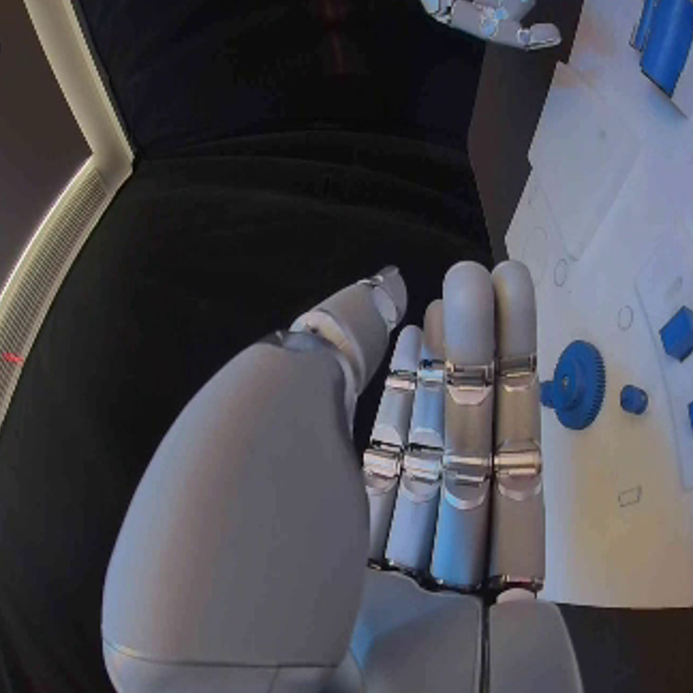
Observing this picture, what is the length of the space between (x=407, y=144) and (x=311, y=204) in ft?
1.394

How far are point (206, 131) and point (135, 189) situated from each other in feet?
1.358

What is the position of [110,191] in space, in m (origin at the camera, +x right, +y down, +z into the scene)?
(-1.221, -0.707, 1.174)

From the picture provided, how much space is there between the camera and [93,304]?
862 millimetres

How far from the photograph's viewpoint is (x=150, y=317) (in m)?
0.799

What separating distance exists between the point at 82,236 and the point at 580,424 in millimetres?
1771

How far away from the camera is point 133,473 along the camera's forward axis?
0.608m

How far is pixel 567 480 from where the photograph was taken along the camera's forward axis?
0.681 feet

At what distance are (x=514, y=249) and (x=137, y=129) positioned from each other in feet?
5.993

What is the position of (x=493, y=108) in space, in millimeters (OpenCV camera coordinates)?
(275, -364, 455)

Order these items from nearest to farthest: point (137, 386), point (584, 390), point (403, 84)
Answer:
point (584, 390) < point (137, 386) < point (403, 84)

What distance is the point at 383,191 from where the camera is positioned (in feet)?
2.990

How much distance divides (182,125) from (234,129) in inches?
12.14

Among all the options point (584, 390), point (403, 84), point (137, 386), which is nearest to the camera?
point (584, 390)

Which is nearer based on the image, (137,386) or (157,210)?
(137,386)

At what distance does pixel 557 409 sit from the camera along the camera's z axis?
22.1 cm

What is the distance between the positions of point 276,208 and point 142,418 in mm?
664

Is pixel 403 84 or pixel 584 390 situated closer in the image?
pixel 584 390

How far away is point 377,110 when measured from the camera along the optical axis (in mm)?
994

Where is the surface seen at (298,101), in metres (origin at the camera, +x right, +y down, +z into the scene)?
(-0.180, -0.802, 1.043)

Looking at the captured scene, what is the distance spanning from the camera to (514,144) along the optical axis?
1.186 ft

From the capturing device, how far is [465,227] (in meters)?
0.825

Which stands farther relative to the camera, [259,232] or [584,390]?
[259,232]
